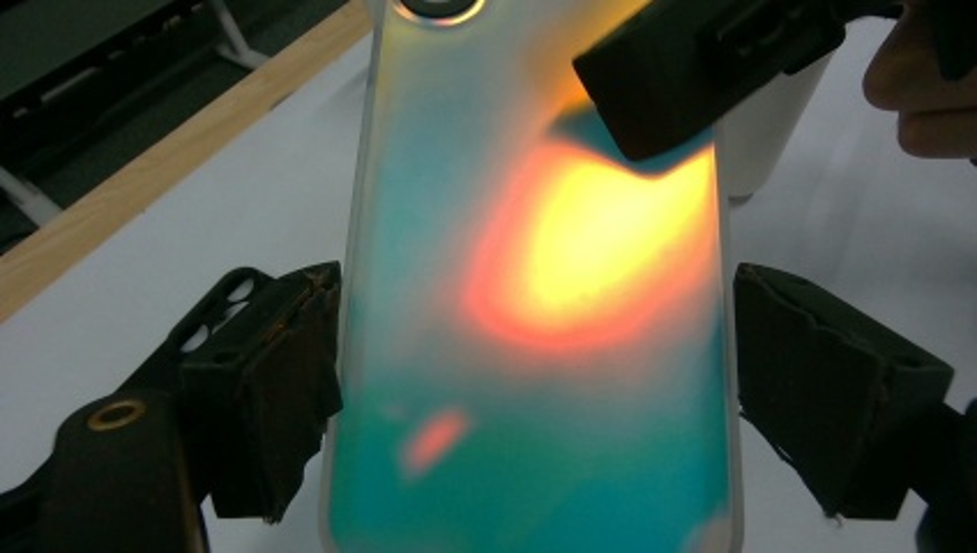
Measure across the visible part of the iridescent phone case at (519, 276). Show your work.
True span ~ 6.4 cm
Opposite edges: (349, 276), (722, 276)
Span in pixels = 722 - 349 = 373 px
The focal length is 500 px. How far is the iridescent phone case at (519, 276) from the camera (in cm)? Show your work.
Depth = focal length * true span / span in pixels = 500 * 6.4 / 373 = 8.6 cm
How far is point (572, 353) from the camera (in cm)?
8.1
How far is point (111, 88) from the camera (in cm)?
166.9
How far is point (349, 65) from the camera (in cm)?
42.4
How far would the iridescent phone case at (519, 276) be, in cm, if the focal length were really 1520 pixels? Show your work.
Depth = focal length * true span / span in pixels = 1520 * 6.4 / 373 = 26.1 cm
